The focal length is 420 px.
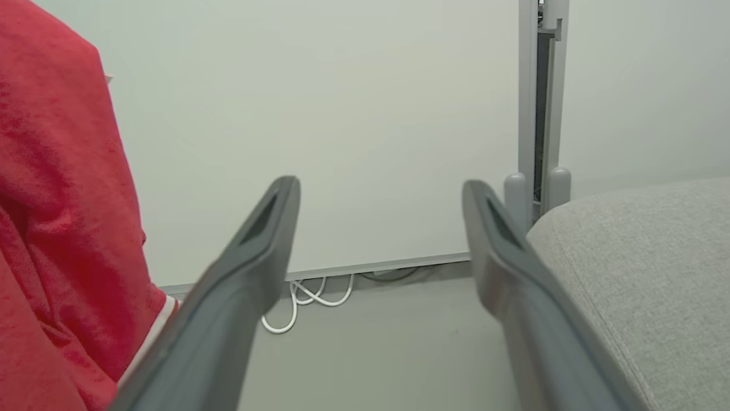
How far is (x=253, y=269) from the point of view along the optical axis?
0.082m

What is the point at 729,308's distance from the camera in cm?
27.2

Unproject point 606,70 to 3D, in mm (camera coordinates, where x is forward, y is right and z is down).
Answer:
(647, 401, -224)

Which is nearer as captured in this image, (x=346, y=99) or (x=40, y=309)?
(x=40, y=309)

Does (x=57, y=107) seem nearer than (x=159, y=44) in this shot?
Yes

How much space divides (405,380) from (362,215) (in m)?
0.294

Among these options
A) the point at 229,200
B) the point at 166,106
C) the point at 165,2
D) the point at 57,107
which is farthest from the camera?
the point at 229,200

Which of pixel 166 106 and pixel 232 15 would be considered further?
pixel 166 106

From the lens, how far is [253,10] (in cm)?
61.9

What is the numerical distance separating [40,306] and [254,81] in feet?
1.737

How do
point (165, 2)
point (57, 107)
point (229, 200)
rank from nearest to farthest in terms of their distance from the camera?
point (57, 107)
point (165, 2)
point (229, 200)

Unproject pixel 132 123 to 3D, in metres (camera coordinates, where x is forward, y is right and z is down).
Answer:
(0.716, -0.402, -0.141)

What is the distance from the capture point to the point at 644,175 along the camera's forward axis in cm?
74.0

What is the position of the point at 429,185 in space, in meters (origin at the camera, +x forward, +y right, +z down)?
(0.761, 0.119, -0.037)

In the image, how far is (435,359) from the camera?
725 millimetres

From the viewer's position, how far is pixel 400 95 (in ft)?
2.224

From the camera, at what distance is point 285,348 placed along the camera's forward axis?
2.630 ft

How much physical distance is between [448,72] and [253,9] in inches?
12.66

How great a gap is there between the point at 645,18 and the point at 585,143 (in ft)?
0.729

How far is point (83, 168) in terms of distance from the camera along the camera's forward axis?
0.675ft

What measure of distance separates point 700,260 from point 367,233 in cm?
56.5

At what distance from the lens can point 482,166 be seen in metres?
0.741

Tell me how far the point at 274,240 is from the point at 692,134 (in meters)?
0.869
